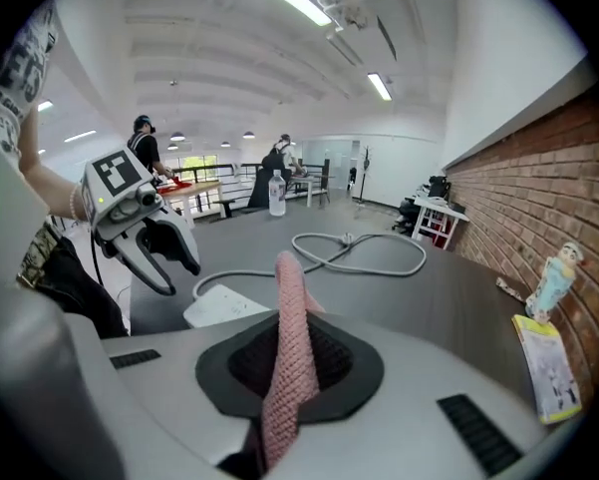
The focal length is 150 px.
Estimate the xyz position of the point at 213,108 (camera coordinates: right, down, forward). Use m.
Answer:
(-2.968, -4.592, 3.710)

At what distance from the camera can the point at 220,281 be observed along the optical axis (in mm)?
295

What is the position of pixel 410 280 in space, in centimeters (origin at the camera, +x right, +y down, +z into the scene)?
(27.6, 10.3, 32.3)

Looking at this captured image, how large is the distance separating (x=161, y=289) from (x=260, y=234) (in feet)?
1.283

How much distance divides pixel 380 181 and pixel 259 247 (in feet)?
17.728

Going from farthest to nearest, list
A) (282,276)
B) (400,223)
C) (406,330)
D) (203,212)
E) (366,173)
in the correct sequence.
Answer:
(366,173)
(400,223)
(203,212)
(406,330)
(282,276)

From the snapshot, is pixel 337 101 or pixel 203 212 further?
pixel 337 101

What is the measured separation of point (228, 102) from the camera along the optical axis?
3785 millimetres

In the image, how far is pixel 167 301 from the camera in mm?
224

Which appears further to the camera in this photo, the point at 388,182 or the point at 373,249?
the point at 388,182

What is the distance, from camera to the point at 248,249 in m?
0.418

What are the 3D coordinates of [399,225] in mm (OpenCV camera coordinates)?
(2319, -333, 3128)

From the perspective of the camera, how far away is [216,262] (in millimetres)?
352

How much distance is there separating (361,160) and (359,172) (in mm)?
432

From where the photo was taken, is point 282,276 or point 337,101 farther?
point 337,101

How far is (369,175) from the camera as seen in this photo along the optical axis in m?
4.733

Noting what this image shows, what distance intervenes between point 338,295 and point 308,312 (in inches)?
8.46

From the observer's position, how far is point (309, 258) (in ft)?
1.302

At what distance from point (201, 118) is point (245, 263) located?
20.907ft

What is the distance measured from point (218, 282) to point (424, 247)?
670mm

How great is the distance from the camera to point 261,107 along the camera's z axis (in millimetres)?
4613

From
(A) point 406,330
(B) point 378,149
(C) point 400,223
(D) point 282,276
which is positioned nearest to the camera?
(D) point 282,276

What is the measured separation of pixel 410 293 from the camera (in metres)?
0.286
